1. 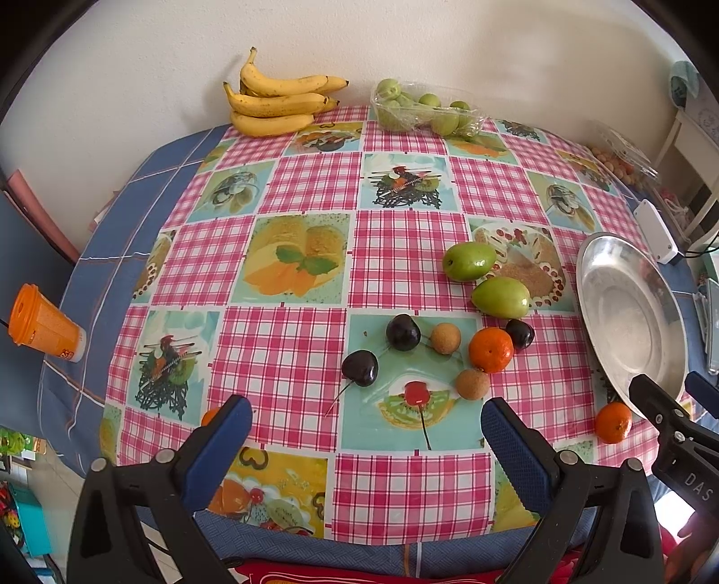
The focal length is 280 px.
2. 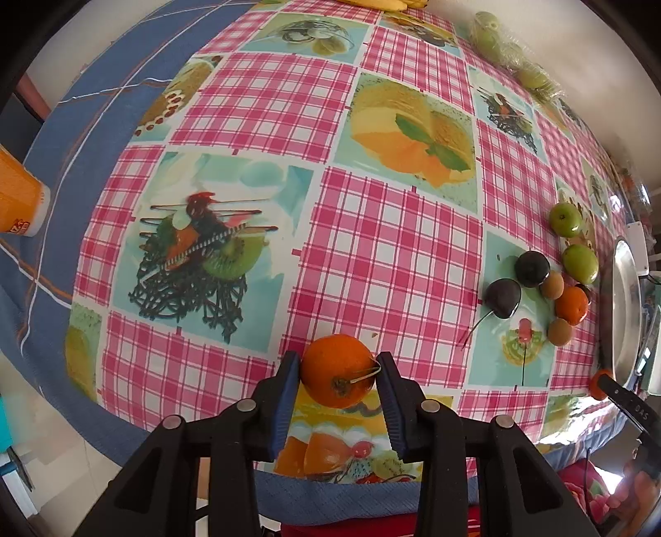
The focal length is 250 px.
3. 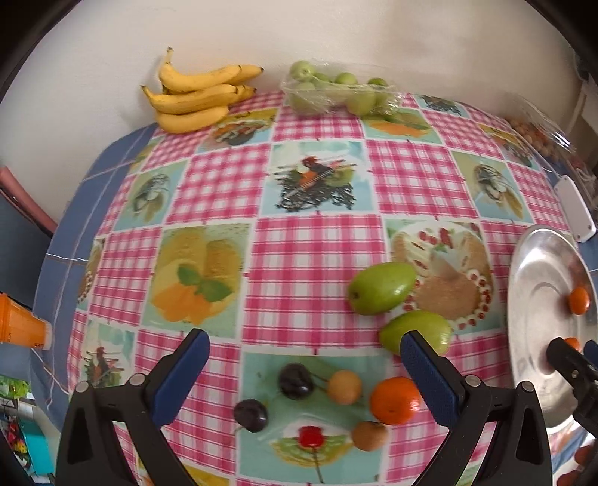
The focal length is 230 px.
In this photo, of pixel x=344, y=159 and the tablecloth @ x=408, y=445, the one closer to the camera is the tablecloth @ x=408, y=445.
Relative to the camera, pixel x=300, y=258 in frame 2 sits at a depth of 5.6 inches.
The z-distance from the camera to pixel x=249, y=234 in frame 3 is 8.7 inches.
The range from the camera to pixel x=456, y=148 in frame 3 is 9.7 inches.
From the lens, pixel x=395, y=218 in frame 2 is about 5.9 inches away.
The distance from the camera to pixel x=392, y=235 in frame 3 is 8.0 inches.
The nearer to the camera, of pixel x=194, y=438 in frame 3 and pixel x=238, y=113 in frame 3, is pixel x=194, y=438 in frame 3.
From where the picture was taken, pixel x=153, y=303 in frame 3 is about 8.0 inches away.
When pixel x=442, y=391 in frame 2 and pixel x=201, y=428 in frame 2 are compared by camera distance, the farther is pixel x=442, y=391 in frame 2.
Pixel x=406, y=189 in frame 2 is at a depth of 6.0 inches.
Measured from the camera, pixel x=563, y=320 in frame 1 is 9.1 inches away.
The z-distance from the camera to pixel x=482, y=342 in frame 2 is 5.9 inches.
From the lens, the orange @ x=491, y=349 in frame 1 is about 7.7 inches away.
